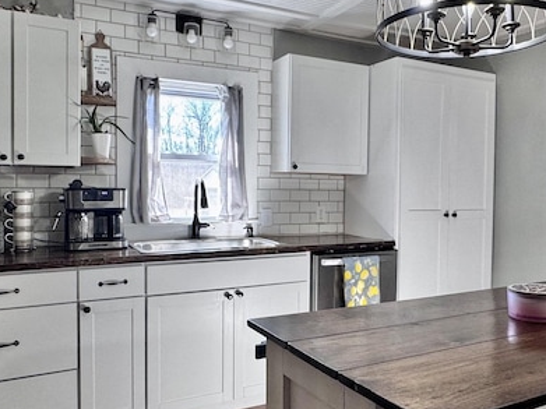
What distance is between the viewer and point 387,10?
313 centimetres

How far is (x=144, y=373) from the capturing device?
2.83 metres

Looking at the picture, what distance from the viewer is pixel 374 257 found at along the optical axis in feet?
10.9

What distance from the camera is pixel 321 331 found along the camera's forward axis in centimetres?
154

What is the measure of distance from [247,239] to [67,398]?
1.40 m

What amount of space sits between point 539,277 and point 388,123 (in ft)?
5.06

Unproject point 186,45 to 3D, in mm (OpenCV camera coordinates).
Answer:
(-559, -1052, 3517)

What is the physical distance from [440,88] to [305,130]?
1.01 metres

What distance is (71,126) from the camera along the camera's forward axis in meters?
2.98

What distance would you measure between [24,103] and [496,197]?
3.18 m

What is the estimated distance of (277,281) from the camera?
10.2 ft

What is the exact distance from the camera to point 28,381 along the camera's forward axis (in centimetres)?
263

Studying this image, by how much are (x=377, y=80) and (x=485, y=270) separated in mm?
1632

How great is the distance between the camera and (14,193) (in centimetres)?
299

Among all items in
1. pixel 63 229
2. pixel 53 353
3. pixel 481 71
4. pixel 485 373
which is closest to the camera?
pixel 485 373

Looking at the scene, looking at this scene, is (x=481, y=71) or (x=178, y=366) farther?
(x=481, y=71)

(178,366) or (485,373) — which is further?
(178,366)

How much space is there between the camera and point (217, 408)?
3.00 metres

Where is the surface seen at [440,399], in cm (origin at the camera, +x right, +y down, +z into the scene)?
(34, 40, 104)

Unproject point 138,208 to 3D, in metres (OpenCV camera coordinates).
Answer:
(-0.82, 0.02, 3.39)

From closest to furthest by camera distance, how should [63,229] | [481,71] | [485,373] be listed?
1. [485,373]
2. [63,229]
3. [481,71]

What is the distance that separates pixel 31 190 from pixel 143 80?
92 centimetres

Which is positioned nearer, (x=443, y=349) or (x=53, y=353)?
(x=443, y=349)
